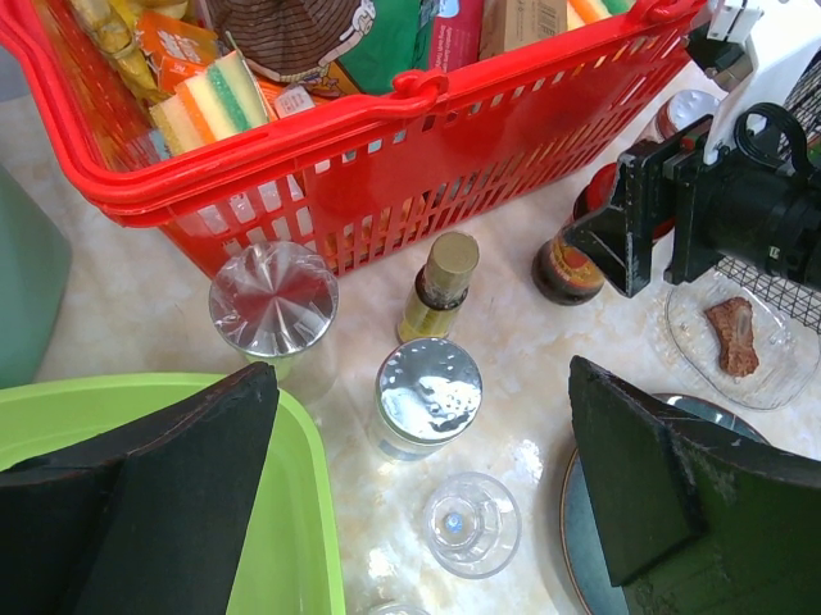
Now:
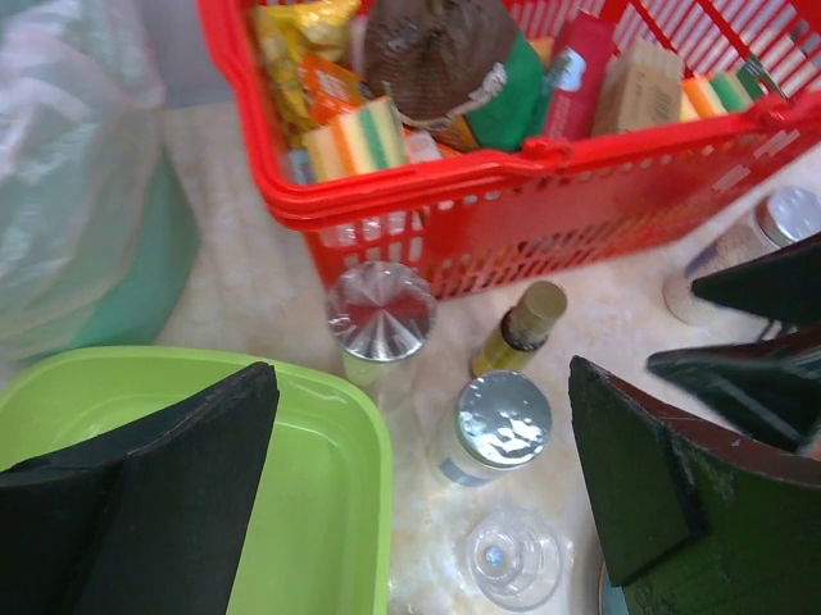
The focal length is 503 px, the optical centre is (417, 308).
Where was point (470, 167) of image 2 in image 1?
[334, 118]
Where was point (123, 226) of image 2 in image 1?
out of view
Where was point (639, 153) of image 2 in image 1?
[526, 73]
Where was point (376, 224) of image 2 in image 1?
[245, 202]
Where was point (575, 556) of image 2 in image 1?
[533, 502]
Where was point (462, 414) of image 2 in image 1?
[384, 394]
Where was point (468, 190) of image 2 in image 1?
[343, 144]
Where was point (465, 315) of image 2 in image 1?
[382, 280]
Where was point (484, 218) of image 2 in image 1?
[373, 173]
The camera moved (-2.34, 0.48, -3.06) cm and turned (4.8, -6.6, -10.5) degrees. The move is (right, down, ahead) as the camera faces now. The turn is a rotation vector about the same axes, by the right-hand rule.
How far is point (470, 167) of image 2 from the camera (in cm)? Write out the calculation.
In image 1: (334, 118)
Lens distortion: small
Corrected for the turn = (334, 118) rotated by (-4.8, 6.6, 10.5) degrees = (425, 160)
Disparity in x = 425 - 470 = -45 px
Pixels from centre = 425 - 417 = 8 px
Depth = (focal length * move right - pixels from centre * move ahead) / disparity = (503 * (-2.34) - 8 * (-3.06)) / (-45) = (-1177.02 - (-24.48)) / (-45) = -1152.54 / (-45) = 25.6 cm
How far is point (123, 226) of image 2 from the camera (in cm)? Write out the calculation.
In image 1: out of view, so can't triangulate
Depth: about 29.3 cm
